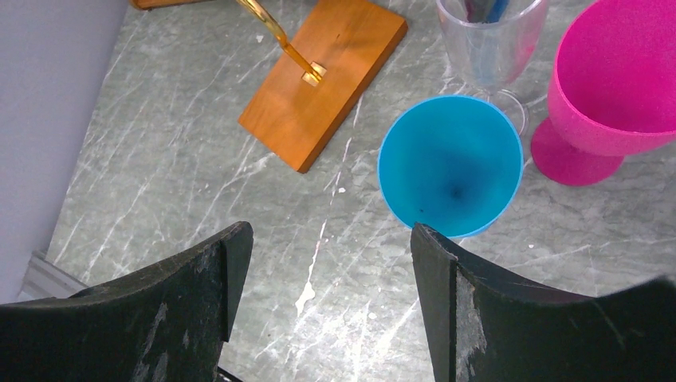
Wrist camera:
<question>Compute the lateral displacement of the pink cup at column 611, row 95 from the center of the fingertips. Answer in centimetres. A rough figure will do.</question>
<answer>Roughly 19 centimetres to the right for the pink cup at column 611, row 95.</answer>
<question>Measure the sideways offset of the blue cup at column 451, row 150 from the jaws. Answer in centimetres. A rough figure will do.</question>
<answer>I'd say 8 centimetres to the right.</answer>
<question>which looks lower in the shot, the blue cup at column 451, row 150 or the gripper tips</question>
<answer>In the shot, the gripper tips appear lower than the blue cup at column 451, row 150.</answer>
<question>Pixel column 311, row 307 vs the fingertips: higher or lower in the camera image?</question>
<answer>Pixel column 311, row 307 is lower in the camera image.</answer>
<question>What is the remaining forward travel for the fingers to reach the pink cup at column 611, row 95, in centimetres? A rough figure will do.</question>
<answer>The pink cup at column 611, row 95: 13 centimetres.</answer>
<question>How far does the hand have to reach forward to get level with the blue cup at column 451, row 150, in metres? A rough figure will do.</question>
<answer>0.10 metres or so.</answer>
